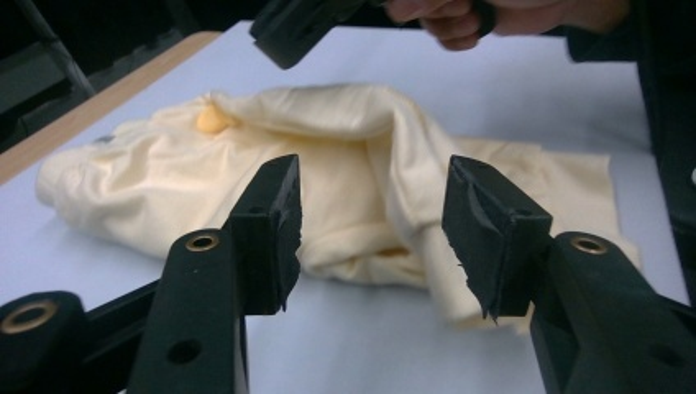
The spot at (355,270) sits 20.0 centimetres from the camera.
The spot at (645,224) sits 21.9 centimetres from the camera.
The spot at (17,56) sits 136.2 centimetres from the camera.
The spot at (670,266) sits 19.7 centimetres from the camera.
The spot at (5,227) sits 27.5 centimetres from the camera.
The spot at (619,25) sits 22.2 centimetres from the camera.
